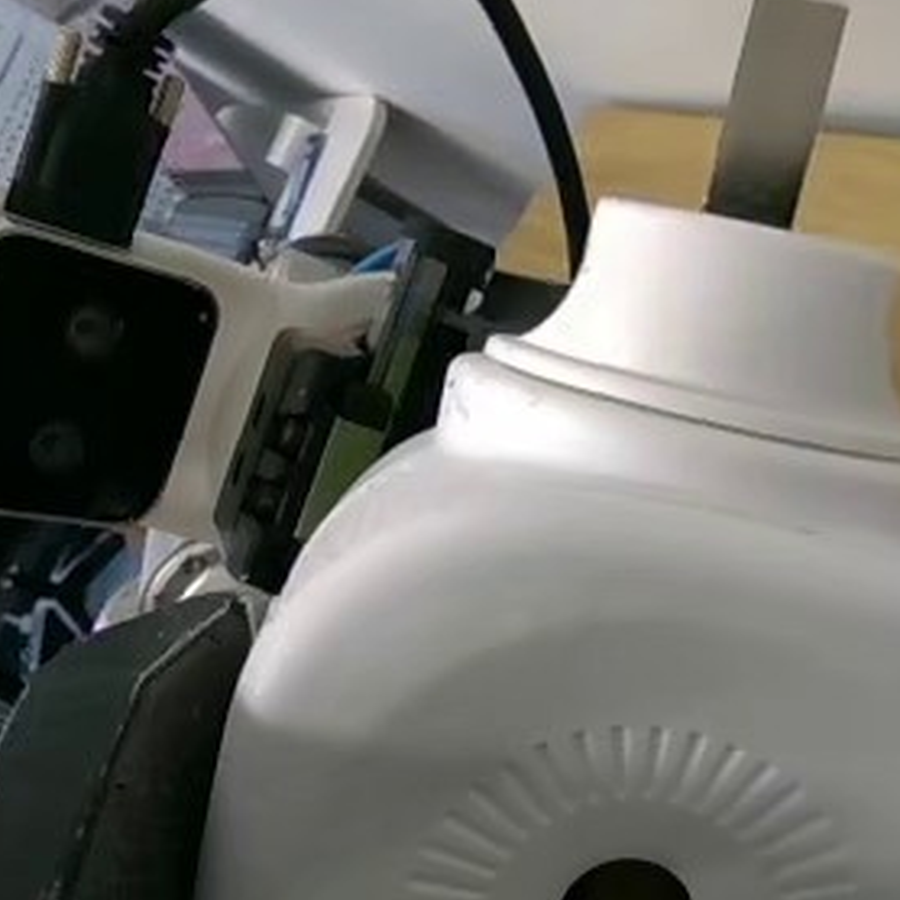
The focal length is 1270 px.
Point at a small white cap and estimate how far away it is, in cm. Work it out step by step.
Position in the image: (700, 315)
Opposite edges: (705, 423), (748, 224)
Apparent size = √((748 - 705)² + (423 - 224)²) = 204 px
True size ≈ 1.3 cm
Depth = focal length × true size / apparent size = 1270 × 1.3 / 204 = 8.1 cm
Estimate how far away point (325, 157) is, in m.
1.06
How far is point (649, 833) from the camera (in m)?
0.08
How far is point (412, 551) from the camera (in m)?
0.08
